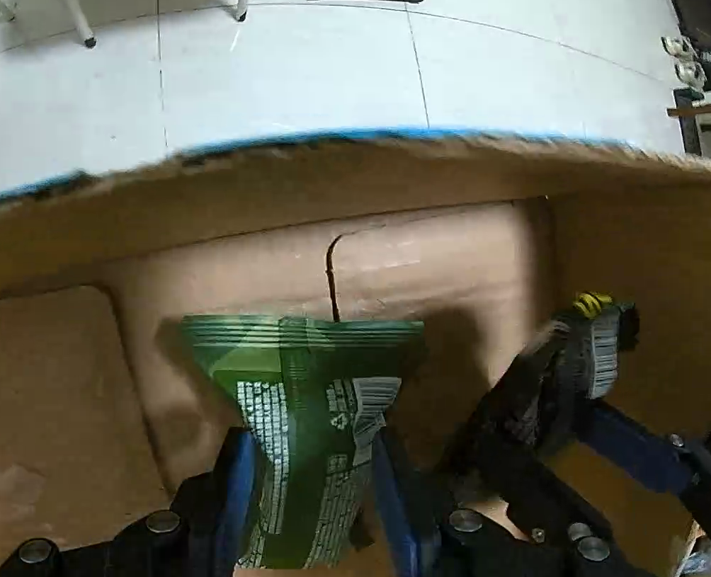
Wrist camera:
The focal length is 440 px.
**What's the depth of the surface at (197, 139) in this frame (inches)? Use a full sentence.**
The distance from the camera to the surface at (197, 139) is 31.4 in.

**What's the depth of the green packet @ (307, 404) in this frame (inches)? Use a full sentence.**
The distance from the camera to the green packet @ (307, 404) is 5.0 in.

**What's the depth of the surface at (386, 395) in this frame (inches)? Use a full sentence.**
The distance from the camera to the surface at (386, 395) is 5.5 in.

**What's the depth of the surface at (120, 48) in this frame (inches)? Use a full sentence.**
The distance from the camera to the surface at (120, 48) is 27.9 in.

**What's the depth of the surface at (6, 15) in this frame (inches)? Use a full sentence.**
The distance from the camera to the surface at (6, 15) is 22.7 in.

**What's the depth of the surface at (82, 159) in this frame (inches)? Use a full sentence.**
The distance from the camera to the surface at (82, 159) is 28.1 in.

